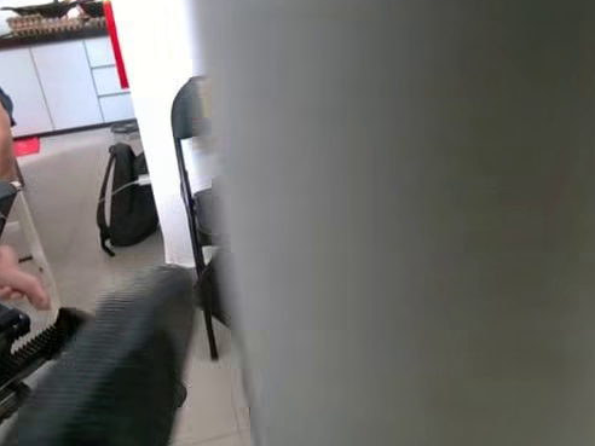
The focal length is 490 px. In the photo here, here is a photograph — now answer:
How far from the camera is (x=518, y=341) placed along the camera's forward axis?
6.4cm

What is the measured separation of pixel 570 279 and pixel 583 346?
0.012 metres

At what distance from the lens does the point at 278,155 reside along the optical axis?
5.7 centimetres

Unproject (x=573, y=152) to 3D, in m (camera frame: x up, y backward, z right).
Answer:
(0.008, -0.055, 0.030)

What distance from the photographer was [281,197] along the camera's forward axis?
5.8cm

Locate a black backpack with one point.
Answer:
(125, 197)

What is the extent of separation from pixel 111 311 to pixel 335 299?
1.34 inches

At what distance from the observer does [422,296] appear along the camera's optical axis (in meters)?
0.061

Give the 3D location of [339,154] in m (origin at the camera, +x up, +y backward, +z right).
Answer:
(0.008, -0.056, 0.005)

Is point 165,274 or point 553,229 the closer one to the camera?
point 553,229

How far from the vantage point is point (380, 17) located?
5.3 cm

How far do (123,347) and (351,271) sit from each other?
33 mm

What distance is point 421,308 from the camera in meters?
0.062

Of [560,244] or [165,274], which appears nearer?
[560,244]

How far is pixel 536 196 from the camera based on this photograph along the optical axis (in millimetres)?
56

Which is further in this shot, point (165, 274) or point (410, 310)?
point (165, 274)

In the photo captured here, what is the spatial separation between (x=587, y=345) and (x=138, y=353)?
0.059 m

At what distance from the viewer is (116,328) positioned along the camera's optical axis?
0.068m
